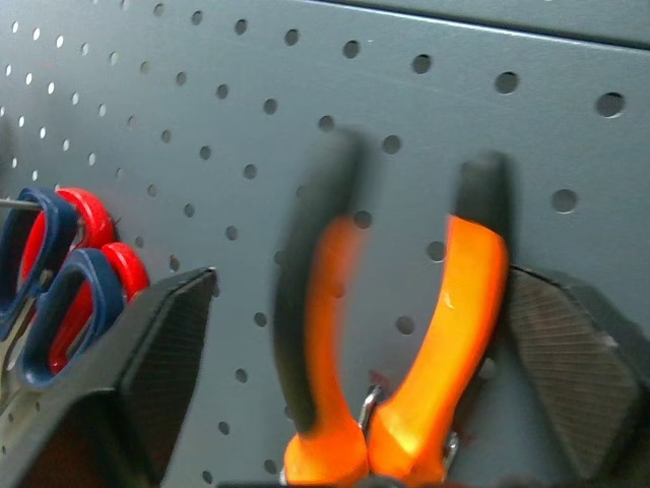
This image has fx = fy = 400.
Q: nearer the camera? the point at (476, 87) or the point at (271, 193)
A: point at (476, 87)
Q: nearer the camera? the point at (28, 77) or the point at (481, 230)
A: point at (481, 230)
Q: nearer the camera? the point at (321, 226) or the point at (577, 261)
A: point at (321, 226)
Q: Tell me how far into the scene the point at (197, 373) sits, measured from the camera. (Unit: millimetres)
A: 87
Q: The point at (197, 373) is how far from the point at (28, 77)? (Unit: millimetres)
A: 229
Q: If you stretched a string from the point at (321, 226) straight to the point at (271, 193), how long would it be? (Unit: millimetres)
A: 70
